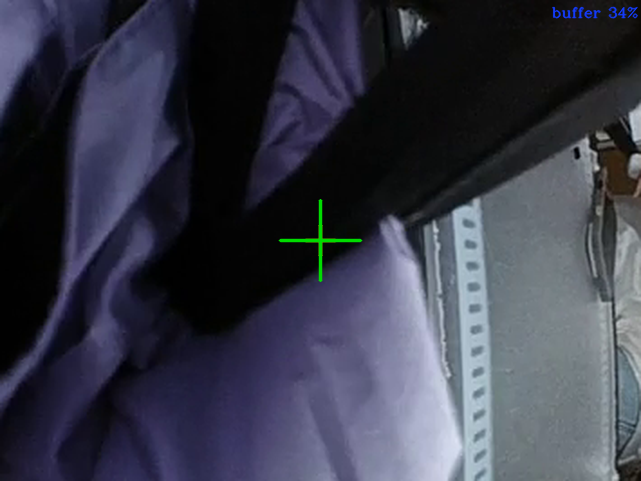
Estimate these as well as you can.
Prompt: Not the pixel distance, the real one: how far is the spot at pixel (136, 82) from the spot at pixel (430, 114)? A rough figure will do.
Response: Taking depth into account, the spot at pixel (136, 82) and the spot at pixel (430, 114) are 42mm apart.

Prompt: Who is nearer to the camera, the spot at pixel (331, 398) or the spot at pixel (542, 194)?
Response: From the camera's viewpoint, the closer of the spot at pixel (331, 398) and the spot at pixel (542, 194) is the spot at pixel (331, 398).

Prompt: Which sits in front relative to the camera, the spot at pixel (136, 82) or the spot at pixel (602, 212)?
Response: In the depth comparison of the spot at pixel (136, 82) and the spot at pixel (602, 212), the closer one is the spot at pixel (136, 82).

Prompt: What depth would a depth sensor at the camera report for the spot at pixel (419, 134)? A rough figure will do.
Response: The spot at pixel (419, 134) is at a depth of 65mm.

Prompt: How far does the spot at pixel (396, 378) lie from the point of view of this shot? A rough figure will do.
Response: The spot at pixel (396, 378) appears at a camera distance of 74mm.

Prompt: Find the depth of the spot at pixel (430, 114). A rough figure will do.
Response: The z-distance from the camera to the spot at pixel (430, 114) is 64mm.

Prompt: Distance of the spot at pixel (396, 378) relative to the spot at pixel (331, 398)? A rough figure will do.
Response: The estimated distance from the spot at pixel (396, 378) to the spot at pixel (331, 398) is 8mm.

